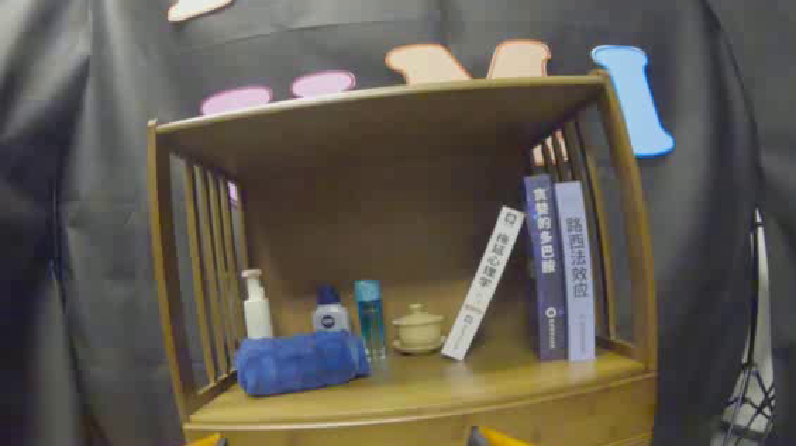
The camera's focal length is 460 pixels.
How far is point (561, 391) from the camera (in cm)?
44.8
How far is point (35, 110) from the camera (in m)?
0.693
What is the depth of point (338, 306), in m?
0.761
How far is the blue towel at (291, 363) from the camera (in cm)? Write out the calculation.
True span ≈ 16.9 cm
Endpoints: (237, 369), (366, 356)
Apparent span = √((366 − 237)² + (369 − 356)²) = 130 px
Distance = focal length × true span ÷ apparent span = 460 × 16.9 ÷ 130 = 59.8 cm
